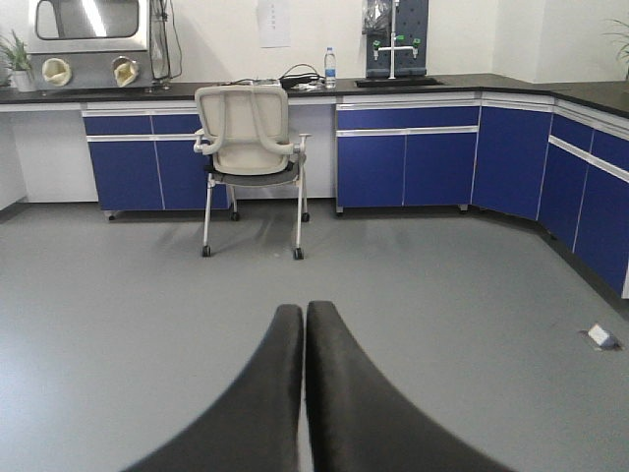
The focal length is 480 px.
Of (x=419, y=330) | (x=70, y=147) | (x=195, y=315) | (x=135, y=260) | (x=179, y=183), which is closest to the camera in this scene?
(x=419, y=330)

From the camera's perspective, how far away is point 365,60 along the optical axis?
324.9cm

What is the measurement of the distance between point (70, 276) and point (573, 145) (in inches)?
94.24

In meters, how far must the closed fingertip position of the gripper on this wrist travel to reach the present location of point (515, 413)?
1.54

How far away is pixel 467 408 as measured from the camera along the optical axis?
1450 millimetres

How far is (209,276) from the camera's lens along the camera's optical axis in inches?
89.71

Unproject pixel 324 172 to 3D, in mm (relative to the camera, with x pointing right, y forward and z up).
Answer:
(146, 3188, 274)

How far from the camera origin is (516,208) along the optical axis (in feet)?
8.68

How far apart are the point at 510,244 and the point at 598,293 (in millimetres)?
519

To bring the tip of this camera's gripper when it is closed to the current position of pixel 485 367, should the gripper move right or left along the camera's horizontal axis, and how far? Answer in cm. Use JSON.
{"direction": "right", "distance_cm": 60.5}

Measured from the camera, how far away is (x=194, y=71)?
3.33 m

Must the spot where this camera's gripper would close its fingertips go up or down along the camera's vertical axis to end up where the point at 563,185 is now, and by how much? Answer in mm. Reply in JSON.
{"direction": "up", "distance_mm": 163}

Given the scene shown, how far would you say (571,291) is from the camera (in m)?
2.05

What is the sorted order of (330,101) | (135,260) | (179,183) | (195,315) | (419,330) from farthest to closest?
(179,183), (330,101), (135,260), (195,315), (419,330)

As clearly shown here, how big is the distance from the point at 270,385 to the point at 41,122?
11.407 ft

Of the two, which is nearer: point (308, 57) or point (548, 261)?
point (548, 261)

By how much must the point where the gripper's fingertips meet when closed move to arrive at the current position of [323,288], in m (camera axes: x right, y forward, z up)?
(0.094, 2.022, -0.300)

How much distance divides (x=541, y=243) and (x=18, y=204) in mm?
3293

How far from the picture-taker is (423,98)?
2643 mm

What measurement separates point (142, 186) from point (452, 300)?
1863 millimetres

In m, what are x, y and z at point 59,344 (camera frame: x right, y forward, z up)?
(-0.908, 1.824, -0.488)

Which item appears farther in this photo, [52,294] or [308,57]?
[308,57]

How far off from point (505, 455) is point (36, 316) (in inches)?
70.79

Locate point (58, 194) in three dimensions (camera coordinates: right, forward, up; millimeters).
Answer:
(-1640, 3278, 133)

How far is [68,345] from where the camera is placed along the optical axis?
1815 millimetres

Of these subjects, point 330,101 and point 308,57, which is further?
point 308,57

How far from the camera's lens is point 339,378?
0.268ft
